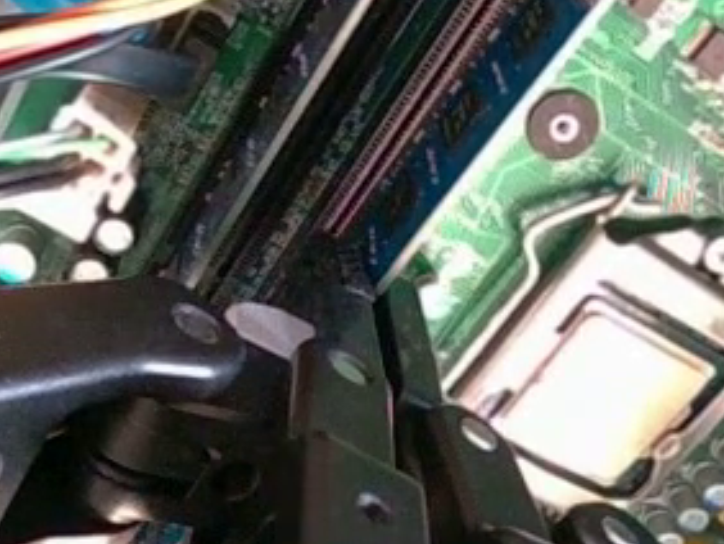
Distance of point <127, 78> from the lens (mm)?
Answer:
Roughly 129 mm.
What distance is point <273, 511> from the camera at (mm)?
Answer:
96 mm or so.
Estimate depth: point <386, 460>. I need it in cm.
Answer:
Looks like 11.2 cm.
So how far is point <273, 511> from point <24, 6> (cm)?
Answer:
Close to 6.9 cm.
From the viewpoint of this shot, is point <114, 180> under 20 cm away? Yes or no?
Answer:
yes
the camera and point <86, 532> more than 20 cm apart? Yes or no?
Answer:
no
